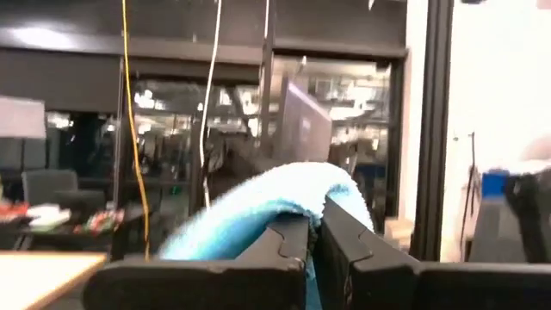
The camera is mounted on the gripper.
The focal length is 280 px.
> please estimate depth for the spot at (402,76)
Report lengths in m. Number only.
3.35
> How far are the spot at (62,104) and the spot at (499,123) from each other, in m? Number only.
4.89
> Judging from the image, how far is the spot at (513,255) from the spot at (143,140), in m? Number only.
3.41
